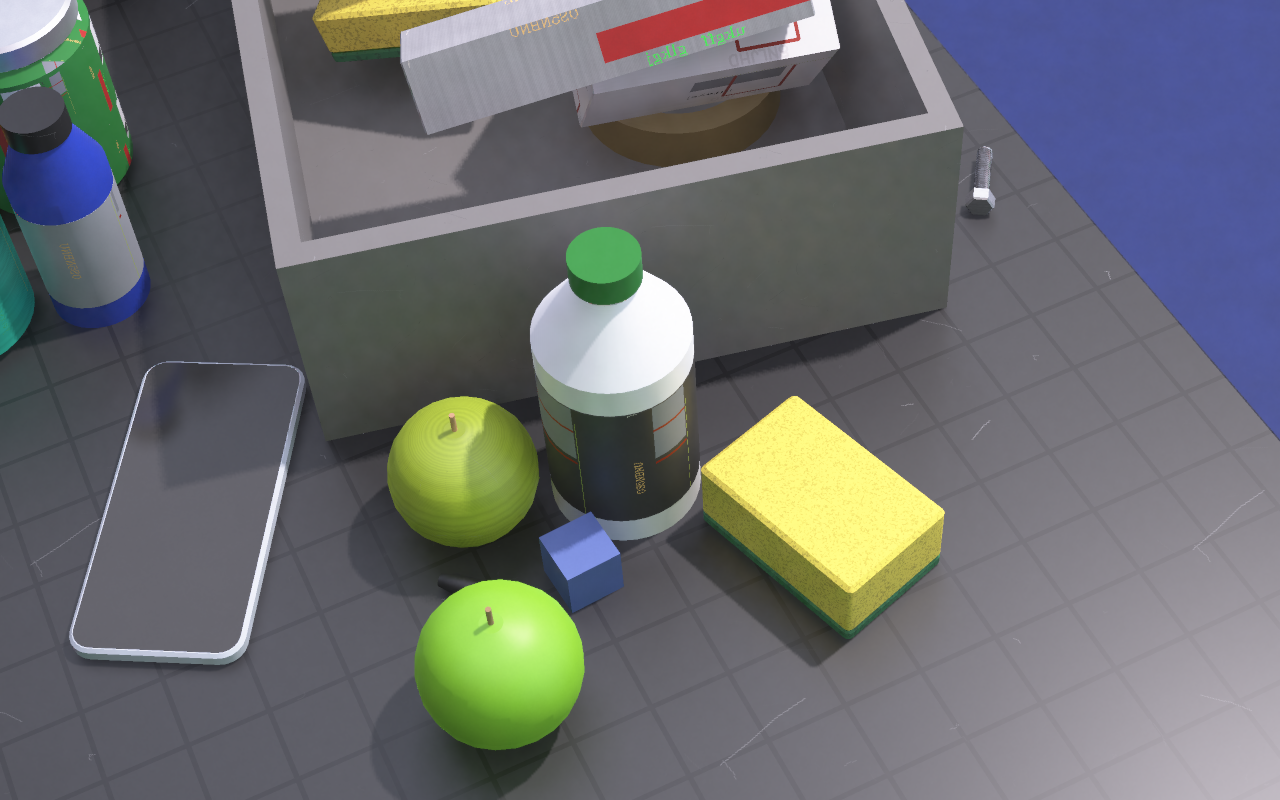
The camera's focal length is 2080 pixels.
Say the depth of the sponge located at (822, 516).
A) 297 mm
B) 509 mm
C) 874 mm

C)

For this image, determine the depth of the bottle located at (70, 212).
A) 951 mm
B) 1590 mm

A)

Camera-to-bolt located at (981, 191) range?
A) 2925 mm
B) 1449 mm
C) 2059 mm
D) 1020 mm

D)

From the camera, how far is point (1049, 161)?
A) 1311 mm
B) 2108 mm

B)

For point (407, 243) and point (987, 188), whose distance to the camera is larger?
A) point (407, 243)
B) point (987, 188)

B)

